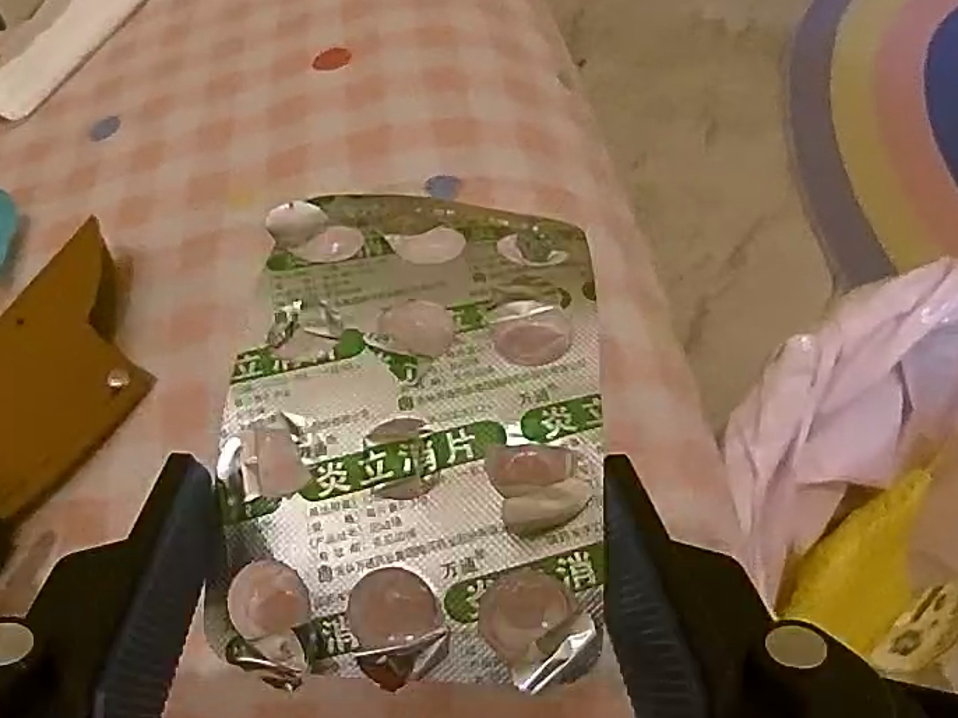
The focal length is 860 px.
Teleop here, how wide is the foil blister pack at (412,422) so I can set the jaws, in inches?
About 2.1 inches
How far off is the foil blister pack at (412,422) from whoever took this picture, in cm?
About 11.5 centimetres
